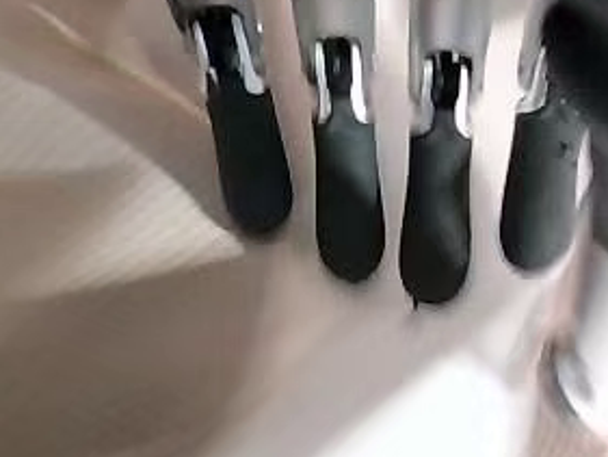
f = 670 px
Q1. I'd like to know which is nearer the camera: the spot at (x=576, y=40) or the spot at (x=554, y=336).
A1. The spot at (x=576, y=40)

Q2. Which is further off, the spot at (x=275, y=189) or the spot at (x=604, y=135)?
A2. The spot at (x=275, y=189)

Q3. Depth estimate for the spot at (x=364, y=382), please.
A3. 0.143 m

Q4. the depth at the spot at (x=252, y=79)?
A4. 0.130 m

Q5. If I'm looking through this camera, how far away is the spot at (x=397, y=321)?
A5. 0.156 m

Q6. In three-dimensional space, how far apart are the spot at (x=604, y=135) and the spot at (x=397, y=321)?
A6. 0.086 m

